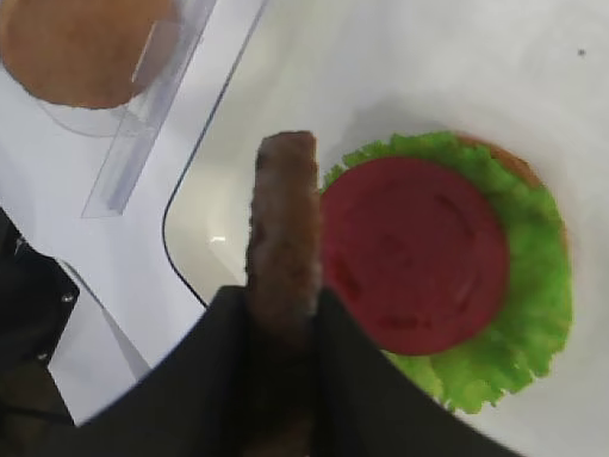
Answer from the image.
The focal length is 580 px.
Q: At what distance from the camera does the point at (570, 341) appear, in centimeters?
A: 23.9 centimeters
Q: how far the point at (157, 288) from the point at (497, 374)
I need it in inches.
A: 8.9 inches
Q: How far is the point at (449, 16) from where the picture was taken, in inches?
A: 9.7 inches
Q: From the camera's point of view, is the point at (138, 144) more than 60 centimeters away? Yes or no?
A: no
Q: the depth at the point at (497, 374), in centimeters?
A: 23.4 centimeters
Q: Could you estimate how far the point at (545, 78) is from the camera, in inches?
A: 9.0 inches
